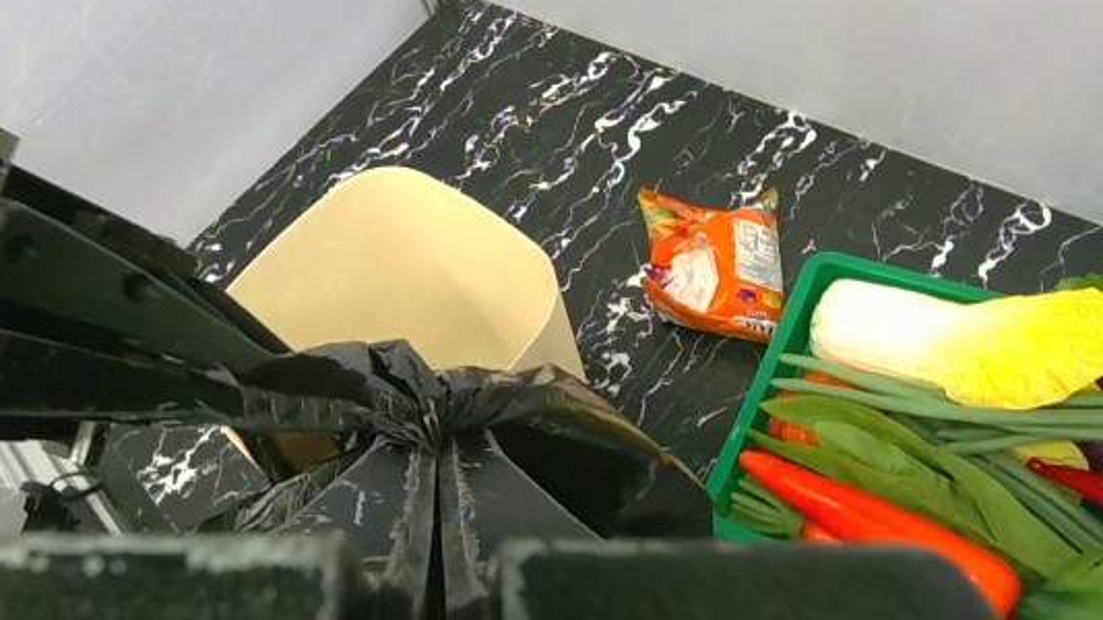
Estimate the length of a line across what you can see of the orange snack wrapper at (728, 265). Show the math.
True size ≈ 11.1 cm
Edges: (649, 265), (779, 265)
Apparent size = 779 - 649 = 130 px
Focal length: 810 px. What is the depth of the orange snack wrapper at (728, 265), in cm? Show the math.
Distance = focal length · true size / apparent size = 810 · 11.1 / 130 = 69.2 cm
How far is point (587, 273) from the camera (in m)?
0.78
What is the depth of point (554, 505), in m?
0.09
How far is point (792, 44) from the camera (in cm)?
74.0
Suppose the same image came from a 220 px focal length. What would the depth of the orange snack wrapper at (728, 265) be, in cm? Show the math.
Distance = focal length · true size / apparent size = 220 · 11.1 / 130 = 18.8 cm
